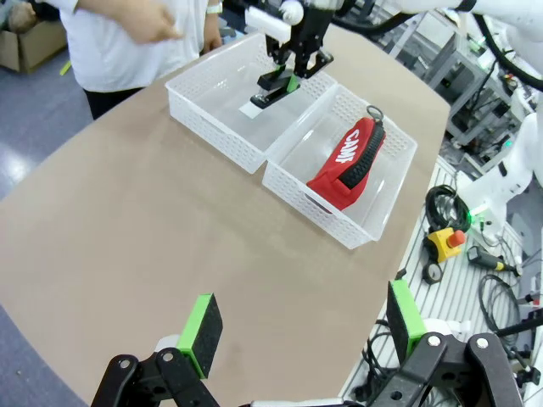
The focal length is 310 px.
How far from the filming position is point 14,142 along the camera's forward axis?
127.2 cm

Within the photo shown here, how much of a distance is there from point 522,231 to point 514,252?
0.799 m

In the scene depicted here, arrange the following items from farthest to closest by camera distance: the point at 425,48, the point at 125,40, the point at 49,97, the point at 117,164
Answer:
the point at 425,48, the point at 49,97, the point at 125,40, the point at 117,164

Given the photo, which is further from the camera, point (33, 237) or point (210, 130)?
point (210, 130)

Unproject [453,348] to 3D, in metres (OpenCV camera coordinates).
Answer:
(0.061, 0.047, 0.085)

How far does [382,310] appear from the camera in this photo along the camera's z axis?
0.631m

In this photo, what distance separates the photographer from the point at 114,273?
1.253ft

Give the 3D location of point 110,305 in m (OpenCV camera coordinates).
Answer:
(-0.218, 0.131, 0.360)

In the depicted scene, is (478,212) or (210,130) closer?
(210,130)

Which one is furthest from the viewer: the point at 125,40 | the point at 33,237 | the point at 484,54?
the point at 484,54

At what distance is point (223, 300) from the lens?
0.414 metres

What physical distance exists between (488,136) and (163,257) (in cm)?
284.7

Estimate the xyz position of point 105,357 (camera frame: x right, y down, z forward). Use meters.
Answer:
(-0.218, 0.194, 0.327)

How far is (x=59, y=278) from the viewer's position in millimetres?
350

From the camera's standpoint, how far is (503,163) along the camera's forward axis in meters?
0.703

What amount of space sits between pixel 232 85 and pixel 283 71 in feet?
0.443

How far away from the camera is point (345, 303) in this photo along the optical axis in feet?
1.533

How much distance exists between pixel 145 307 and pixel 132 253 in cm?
7.8

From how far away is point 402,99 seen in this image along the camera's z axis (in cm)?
80.7

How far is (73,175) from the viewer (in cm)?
42.2

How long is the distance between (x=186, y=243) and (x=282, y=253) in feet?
0.482

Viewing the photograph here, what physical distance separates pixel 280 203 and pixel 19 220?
0.432 metres

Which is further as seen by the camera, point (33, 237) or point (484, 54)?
point (484, 54)
